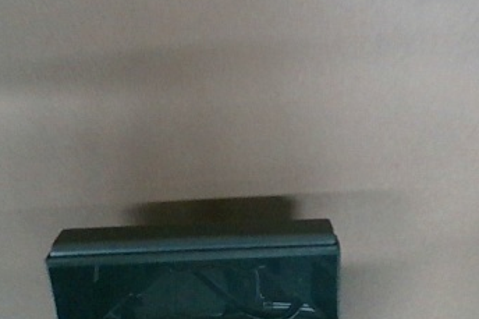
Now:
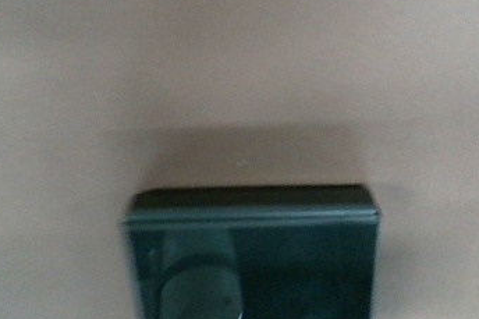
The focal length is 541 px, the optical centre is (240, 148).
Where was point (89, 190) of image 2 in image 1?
[4, 256]
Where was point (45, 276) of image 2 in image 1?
out of view
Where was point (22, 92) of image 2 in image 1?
out of view
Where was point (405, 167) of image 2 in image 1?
hidden
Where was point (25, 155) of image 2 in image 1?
out of view
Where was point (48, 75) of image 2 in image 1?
out of view
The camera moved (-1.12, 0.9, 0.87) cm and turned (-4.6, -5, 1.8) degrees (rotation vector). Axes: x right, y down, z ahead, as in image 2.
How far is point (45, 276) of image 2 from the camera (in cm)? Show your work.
Match in image 1: out of view, so can't triangulate
Estimated depth ≈ 17.9 cm
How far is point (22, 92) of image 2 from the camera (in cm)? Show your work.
Match in image 1: out of view, so can't triangulate
Estimated depth ≈ 15.2 cm
